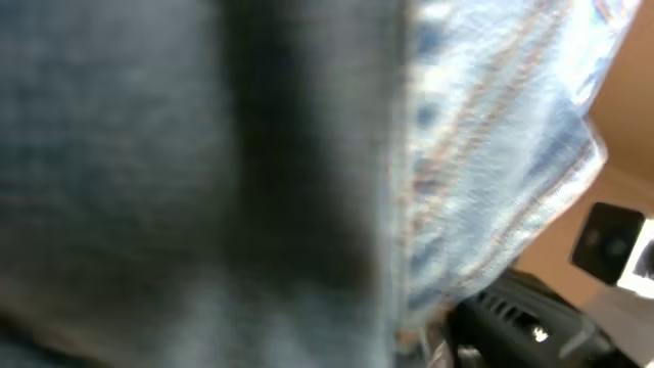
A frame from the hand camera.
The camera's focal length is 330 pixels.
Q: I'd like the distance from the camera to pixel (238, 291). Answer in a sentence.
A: From the lens, pixel (238, 291) is about 0.065m away.
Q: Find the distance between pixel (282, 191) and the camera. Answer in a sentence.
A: In camera coordinates, pixel (282, 191) has a depth of 0.066m.
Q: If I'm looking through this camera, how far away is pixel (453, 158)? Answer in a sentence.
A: From where the picture was taken, pixel (453, 158) is about 0.081m away.
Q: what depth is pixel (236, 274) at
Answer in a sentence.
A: Along the camera's viewing axis, pixel (236, 274) is 0.064m out.
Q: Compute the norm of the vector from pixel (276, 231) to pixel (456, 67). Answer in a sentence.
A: The distance separating pixel (276, 231) and pixel (456, 67) is roughly 0.054m.
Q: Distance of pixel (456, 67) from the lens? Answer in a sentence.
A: Seen from the camera, pixel (456, 67) lies at a depth of 0.076m.
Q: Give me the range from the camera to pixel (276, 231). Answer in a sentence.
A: Pixel (276, 231) sits 0.066m from the camera.
